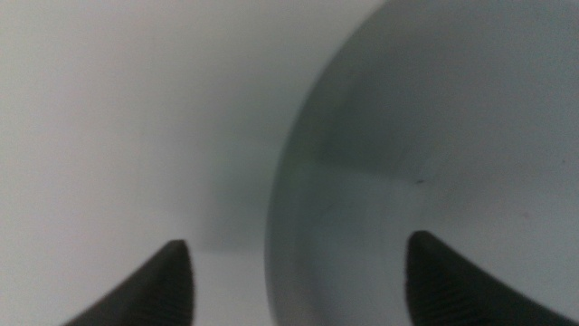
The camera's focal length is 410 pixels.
With respect to the fingers, the bowl at (408, 136) is located on the right.
Along where the gripper points, the separation between its tips and the bowl at (408, 136) is 4.4 cm.
